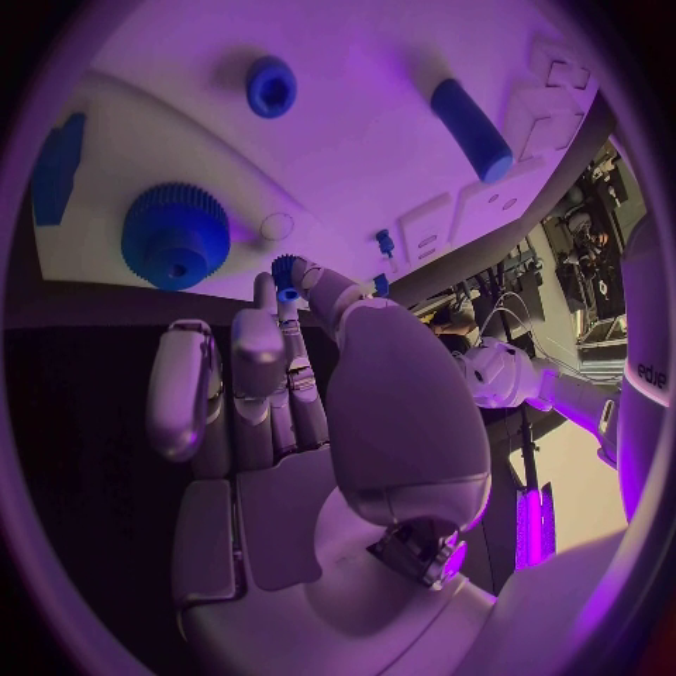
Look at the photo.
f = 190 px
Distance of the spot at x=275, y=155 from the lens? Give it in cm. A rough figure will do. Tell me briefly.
Around 6 cm.
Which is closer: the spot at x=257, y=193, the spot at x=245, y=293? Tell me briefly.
Going with the spot at x=257, y=193.
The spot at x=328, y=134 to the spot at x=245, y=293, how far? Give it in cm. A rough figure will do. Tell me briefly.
They're about 14 cm apart.
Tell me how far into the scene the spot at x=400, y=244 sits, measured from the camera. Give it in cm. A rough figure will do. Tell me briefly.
That's 20 cm.
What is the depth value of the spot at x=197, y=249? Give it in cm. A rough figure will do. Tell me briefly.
I'd estimate 8 cm.
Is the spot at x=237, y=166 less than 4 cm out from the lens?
Nope
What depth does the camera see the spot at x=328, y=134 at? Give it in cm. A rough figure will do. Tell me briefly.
6 cm.
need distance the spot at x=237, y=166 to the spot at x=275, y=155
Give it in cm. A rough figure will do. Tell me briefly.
2 cm
